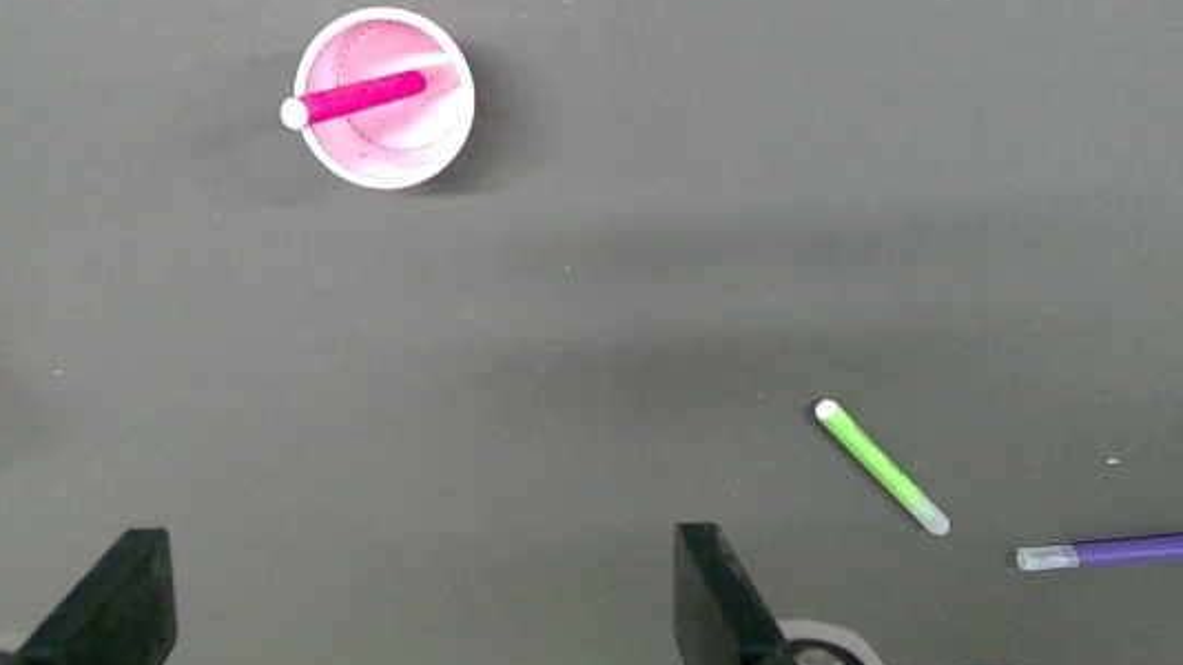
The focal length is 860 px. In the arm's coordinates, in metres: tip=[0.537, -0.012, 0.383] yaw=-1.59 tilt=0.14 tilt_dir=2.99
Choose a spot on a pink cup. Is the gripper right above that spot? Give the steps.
Pink cup: at (397, 142)
Going straight down, the gripper lands at: (475, 216)
Error right in the picture: about -0.047 m
Error up in the picture: about 0.047 m
Picture right, in the arm's axes = (cos(yaw), sin(yaw)) = (cos(-1.59), sin(-1.59)) = (-0.019, -1.000)
Picture up, in the arm's axes = (-sin(yaw), cos(yaw)) = (1.000, -0.019)
Move = error right * picture right + error up * picture up = -0.047 * (-0.019, -1.000) + 0.047 * (1.000, -0.019) = (0.048, 0.046) m
Goal = tip + move = (0.537, -0.012) + (0.048, 0.046) = (0.585, 0.034) m
Distance to move = sqrt(0.048^2 + 0.046^2) = 0.066 m
Lined up (within 0.02 m)? 0.066 >= 0.02, so no
